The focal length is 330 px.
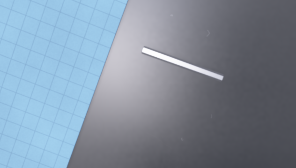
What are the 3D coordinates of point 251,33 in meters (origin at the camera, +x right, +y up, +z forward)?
(0.063, 0.031, 0.197)

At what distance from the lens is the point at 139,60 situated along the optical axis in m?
0.202

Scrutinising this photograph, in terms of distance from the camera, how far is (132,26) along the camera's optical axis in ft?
0.657

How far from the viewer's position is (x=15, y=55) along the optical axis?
203mm

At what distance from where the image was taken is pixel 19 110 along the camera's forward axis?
0.676 feet

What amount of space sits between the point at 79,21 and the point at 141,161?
9.5 cm

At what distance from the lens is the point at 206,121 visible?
203mm

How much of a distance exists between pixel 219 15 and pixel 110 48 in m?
0.070

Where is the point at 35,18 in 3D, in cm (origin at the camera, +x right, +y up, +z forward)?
(-6.8, 3.9, 20.1)

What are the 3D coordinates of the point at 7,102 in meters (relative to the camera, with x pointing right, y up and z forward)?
(-0.087, -0.012, 0.206)

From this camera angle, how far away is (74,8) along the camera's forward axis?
0.199 m

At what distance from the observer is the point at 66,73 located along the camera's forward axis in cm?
20.3

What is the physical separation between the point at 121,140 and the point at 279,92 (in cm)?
10.4

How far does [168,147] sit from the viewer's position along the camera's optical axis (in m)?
0.206

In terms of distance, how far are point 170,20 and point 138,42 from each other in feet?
0.078

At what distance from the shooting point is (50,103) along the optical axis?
20.5 centimetres
